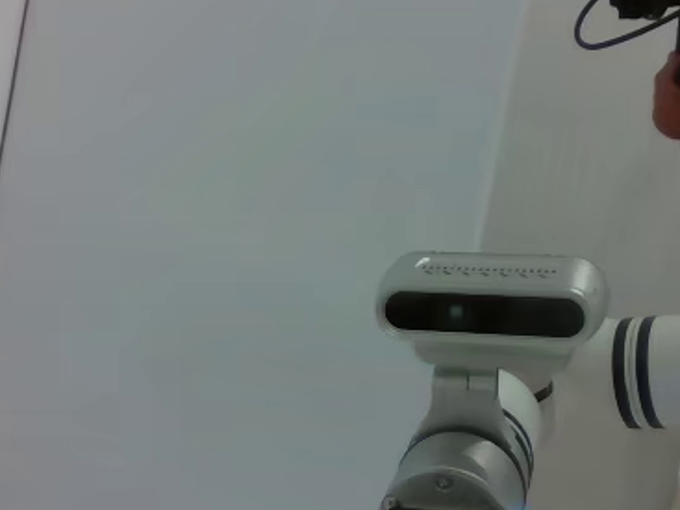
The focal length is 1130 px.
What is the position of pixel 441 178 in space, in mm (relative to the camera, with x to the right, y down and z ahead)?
(81, -61, 901)

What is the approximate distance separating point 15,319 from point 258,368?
0.201m

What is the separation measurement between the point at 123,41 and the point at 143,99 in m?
0.049

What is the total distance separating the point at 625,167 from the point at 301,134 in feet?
3.935

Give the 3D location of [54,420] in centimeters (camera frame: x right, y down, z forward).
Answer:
(-22.9, 13.2, 90.3)

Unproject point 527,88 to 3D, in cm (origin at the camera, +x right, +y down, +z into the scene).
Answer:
(32.9, -29.3, 200.3)

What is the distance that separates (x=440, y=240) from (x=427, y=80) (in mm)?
127

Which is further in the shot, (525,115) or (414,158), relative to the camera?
(525,115)

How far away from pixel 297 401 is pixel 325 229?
0.457 feet

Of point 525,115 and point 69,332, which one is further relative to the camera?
point 525,115

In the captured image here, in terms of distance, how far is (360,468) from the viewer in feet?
2.907

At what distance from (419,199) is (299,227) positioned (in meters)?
0.099

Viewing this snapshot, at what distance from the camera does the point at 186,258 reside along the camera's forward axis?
35.70 inches

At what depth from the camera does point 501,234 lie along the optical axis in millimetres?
1995

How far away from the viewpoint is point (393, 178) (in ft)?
2.959

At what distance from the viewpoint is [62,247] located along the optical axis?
36.03 inches

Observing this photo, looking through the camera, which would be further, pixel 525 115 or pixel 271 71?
pixel 525 115

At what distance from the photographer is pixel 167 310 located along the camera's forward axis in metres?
0.904

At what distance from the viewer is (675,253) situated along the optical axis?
1969 mm

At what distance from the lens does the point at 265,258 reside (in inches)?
35.53

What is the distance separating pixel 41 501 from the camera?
897mm
